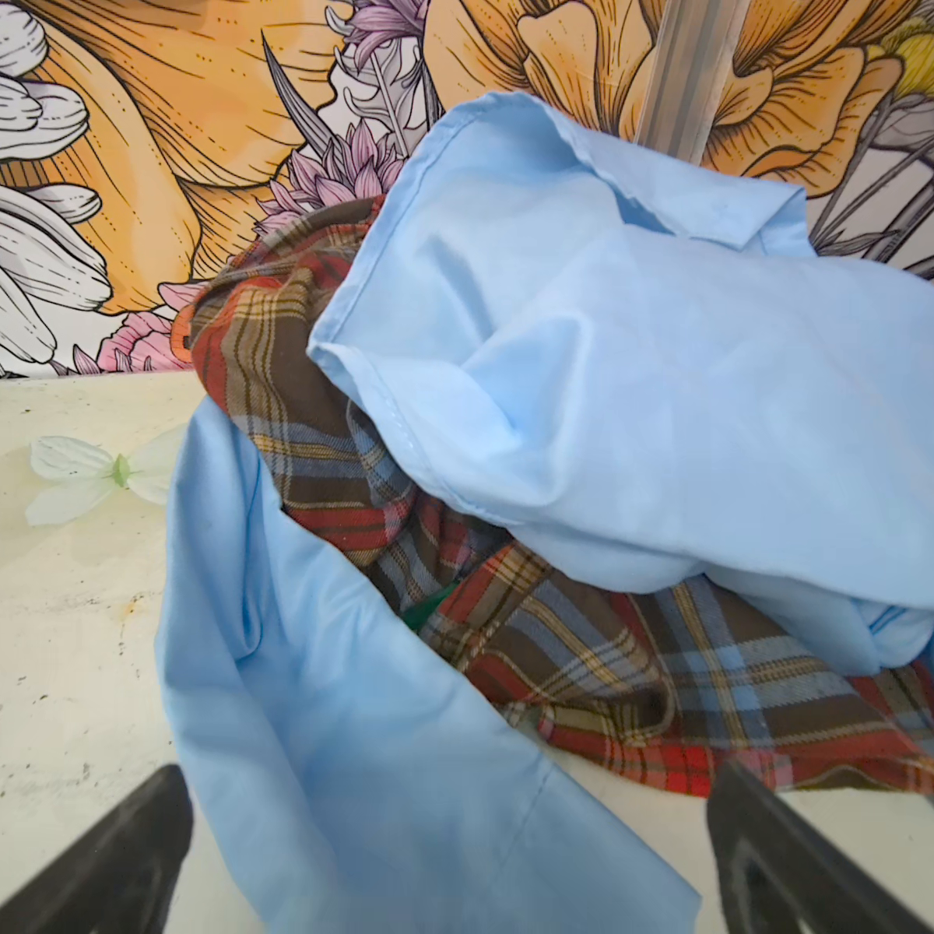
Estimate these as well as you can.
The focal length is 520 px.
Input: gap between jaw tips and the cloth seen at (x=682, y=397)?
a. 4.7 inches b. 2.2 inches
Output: a
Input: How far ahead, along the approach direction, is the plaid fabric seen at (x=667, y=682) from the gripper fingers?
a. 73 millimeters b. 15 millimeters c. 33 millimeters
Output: a
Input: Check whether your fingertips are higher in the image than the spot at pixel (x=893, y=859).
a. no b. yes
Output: b
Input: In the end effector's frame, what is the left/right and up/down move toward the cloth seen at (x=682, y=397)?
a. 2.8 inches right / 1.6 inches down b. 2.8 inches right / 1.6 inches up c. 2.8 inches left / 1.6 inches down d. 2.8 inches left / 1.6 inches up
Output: b
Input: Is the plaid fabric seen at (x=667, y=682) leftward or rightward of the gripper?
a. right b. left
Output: a
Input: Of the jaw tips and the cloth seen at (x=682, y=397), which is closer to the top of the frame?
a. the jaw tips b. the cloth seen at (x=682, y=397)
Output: b
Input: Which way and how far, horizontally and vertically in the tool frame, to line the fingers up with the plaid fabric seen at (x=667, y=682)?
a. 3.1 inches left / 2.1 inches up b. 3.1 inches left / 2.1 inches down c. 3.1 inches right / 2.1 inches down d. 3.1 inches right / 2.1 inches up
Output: c
